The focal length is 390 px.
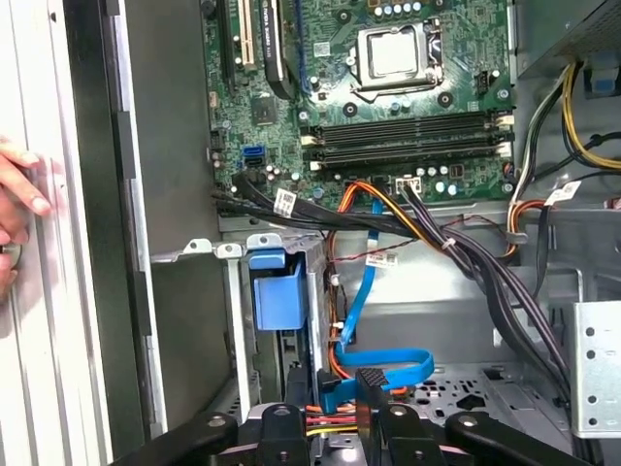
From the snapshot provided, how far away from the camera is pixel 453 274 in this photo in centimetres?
33.0

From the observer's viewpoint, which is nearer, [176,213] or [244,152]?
[176,213]

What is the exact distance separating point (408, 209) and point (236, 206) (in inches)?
5.24

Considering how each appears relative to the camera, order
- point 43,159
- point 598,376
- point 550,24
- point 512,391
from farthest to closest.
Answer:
point 43,159, point 512,391, point 550,24, point 598,376

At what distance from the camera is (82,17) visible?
174 mm

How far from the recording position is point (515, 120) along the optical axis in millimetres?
305

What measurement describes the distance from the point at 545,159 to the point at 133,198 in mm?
300

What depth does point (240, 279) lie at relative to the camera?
195 mm

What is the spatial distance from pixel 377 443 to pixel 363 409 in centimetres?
3.0

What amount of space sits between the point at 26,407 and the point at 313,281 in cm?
39.3

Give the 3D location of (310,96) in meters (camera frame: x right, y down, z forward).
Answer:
(0.001, -0.118, 0.318)

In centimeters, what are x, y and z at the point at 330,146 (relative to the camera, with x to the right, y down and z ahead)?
(1.8, -7.5, 31.3)

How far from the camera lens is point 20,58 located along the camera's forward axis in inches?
14.75

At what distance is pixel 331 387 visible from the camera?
15.8 centimetres

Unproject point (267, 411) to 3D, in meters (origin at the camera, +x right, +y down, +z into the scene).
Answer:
(-0.013, 0.055, 0.122)

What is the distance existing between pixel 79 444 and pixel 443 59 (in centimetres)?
50.1

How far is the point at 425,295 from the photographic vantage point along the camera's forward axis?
335 mm

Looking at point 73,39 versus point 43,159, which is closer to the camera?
point 73,39

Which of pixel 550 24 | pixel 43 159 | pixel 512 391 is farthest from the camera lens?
pixel 43 159

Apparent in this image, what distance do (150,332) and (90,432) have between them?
29.3 cm

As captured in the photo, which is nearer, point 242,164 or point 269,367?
point 269,367

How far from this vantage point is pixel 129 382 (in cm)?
18.4

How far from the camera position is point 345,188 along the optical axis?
0.315 metres
